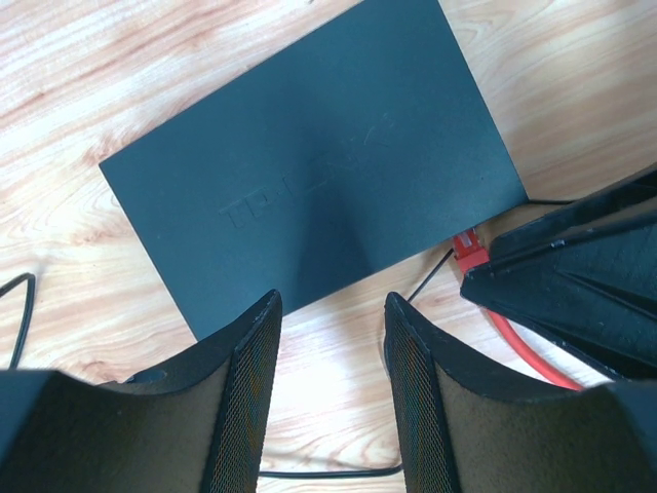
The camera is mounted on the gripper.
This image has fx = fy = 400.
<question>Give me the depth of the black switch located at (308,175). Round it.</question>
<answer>I'd say 17 centimetres.</answer>
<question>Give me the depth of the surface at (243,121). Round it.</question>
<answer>I'd say 17 centimetres.</answer>
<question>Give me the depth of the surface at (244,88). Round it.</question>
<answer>I'd say 16 centimetres.</answer>
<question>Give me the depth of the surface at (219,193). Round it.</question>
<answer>I'd say 17 centimetres.</answer>
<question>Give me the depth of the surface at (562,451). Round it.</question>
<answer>I'd say 4 centimetres.</answer>
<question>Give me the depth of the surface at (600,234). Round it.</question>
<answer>I'd say 12 centimetres.</answer>
